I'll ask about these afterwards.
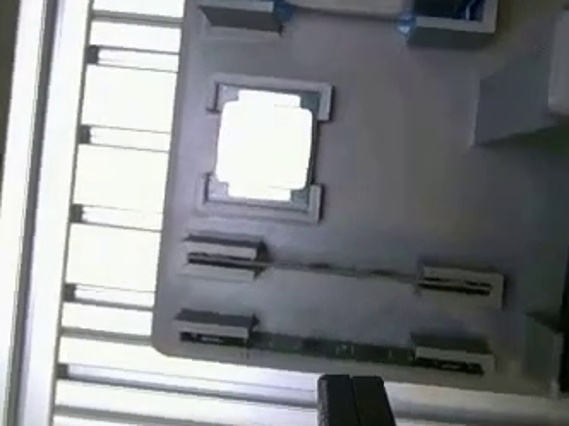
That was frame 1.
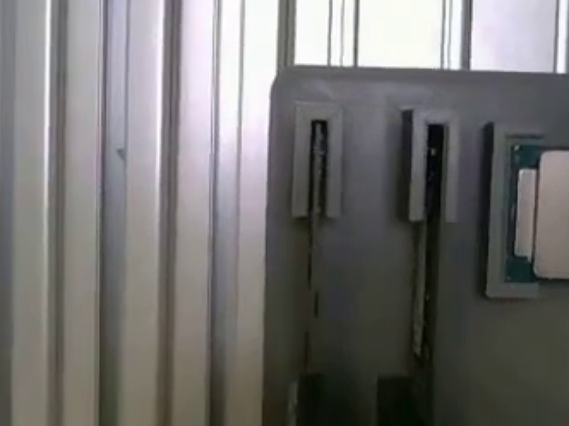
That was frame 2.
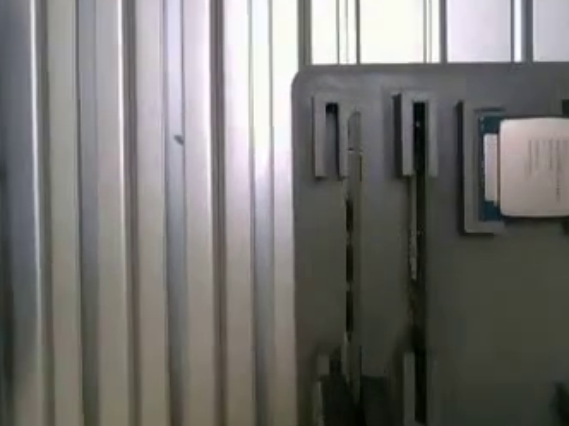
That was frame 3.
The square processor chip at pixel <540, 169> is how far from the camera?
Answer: The range from the camera to the square processor chip at pixel <540, 169> is 0.284 m.
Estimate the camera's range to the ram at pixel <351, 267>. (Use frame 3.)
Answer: Relative to the camera, the ram at pixel <351, 267> sits at a depth of 0.302 m.
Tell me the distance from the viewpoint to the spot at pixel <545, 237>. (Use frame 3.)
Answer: The estimated depth of the spot at pixel <545, 237> from the camera is 0.299 m.
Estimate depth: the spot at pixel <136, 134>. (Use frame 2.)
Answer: From the lens, the spot at pixel <136, 134> is about 0.237 m away.
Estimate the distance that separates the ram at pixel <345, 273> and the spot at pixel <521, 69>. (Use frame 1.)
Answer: Taking depth into account, the ram at pixel <345, 273> and the spot at pixel <521, 69> are 0.125 m apart.
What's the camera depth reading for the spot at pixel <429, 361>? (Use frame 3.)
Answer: The z-distance from the camera to the spot at pixel <429, 361> is 0.292 m.
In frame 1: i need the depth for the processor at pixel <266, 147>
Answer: Looking through the camera, the processor at pixel <266, 147> is about 0.309 m away.
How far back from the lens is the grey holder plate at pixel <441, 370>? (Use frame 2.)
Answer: The camera is separated from the grey holder plate at pixel <441, 370> by 0.234 m.
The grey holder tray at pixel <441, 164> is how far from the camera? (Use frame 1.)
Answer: The grey holder tray at pixel <441, 164> lies at roughly 0.317 m from the camera.
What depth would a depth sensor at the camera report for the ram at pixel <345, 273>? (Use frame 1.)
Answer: The ram at pixel <345, 273> has a depth from the camera of 0.316 m.
